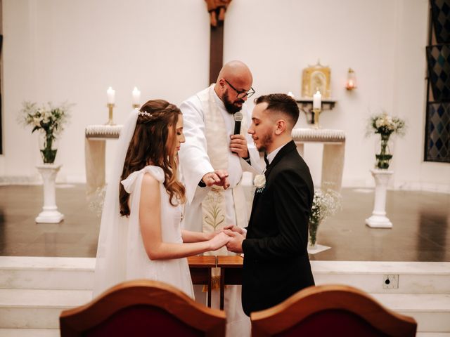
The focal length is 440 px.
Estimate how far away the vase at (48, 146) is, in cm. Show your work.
Endpoints: (48, 134), (48, 164)
Physical span: about 37.2 cm
Apparent span = 164 - 134 = 30 px
Distance = focal length * physical span / apparent span = 440 * 37.2 / 30 = 545.6 cm
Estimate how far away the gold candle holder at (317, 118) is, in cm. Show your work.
Endpoints: (317, 109), (315, 128)
Physical span: about 23.4 cm
Apparent span = sqrt((317 - 315)^2 + (128 - 109)^2) = 19 px
Distance = focal length * physical span / apparent span = 440 * 23.4 / 19 = 541.9 cm
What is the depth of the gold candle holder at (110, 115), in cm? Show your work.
Endpoints: (110, 103), (110, 124)
Physical span: about 27.0 cm
Apparent span = 124 - 103 = 21 px
Distance = focal length * physical span / apparent span = 440 * 27.0 / 21 = 565.7 cm
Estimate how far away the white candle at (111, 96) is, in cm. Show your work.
Endpoints: (110, 86), (110, 103)
Physical span: about 21.6 cm
Apparent span = 103 - 86 = 17 px
Distance = focal length * physical span / apparent span = 440 * 21.6 / 17 = 559.1 cm
